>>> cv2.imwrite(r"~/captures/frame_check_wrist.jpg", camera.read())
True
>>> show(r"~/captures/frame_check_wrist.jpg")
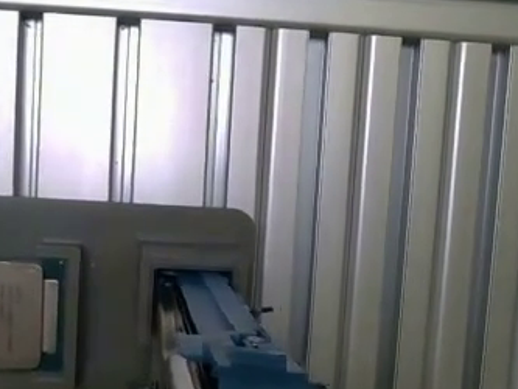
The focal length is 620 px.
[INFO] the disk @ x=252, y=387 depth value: 11.6 centimetres
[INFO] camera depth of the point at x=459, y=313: 28.1 centimetres
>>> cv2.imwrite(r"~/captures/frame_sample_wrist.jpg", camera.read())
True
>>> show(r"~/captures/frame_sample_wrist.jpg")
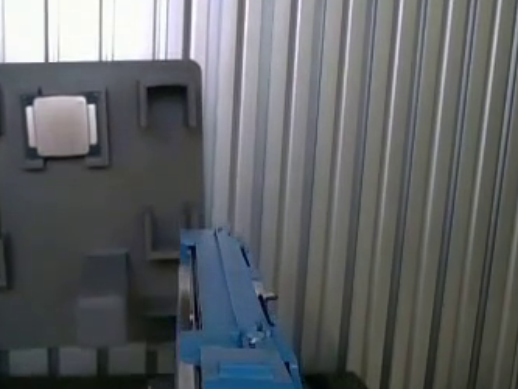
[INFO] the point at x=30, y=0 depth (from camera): 42.6 centimetres
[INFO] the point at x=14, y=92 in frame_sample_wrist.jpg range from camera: 42.4 centimetres
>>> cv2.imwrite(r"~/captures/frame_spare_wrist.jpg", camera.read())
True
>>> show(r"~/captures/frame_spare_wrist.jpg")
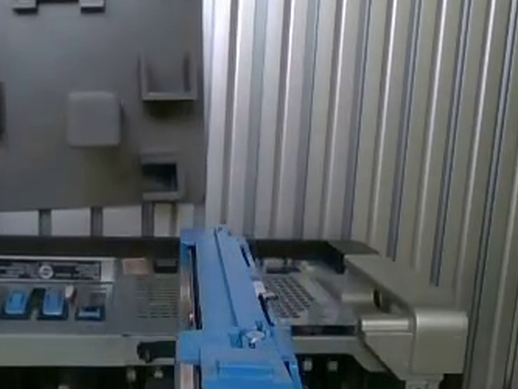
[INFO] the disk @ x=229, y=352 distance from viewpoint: 12.9 centimetres
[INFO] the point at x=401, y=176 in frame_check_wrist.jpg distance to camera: 27.4 centimetres
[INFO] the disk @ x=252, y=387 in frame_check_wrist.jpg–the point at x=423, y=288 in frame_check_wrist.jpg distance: 17.7 centimetres
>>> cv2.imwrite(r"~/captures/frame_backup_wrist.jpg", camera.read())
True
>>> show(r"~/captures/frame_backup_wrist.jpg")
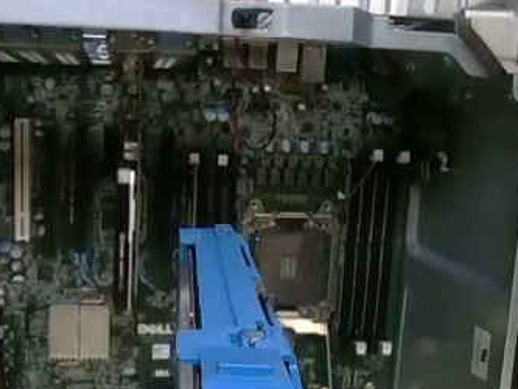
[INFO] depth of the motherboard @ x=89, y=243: 43.4 centimetres
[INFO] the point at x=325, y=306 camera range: 47.7 centimetres
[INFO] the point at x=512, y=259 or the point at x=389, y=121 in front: the point at x=512, y=259
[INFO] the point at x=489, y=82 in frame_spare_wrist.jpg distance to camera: 51.4 centimetres
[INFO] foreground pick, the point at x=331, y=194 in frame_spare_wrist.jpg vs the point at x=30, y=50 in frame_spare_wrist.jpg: the point at x=30, y=50 in frame_spare_wrist.jpg
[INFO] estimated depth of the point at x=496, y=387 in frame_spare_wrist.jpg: 56.4 centimetres
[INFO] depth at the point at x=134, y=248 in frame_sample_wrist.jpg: 46.3 centimetres
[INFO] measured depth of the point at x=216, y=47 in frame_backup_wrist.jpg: 41.6 centimetres
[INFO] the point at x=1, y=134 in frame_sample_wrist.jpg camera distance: 42.4 centimetres
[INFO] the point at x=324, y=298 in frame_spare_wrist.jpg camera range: 39.1 centimetres
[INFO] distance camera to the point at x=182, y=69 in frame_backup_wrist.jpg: 43.3 centimetres
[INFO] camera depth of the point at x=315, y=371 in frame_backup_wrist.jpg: 48.3 centimetres
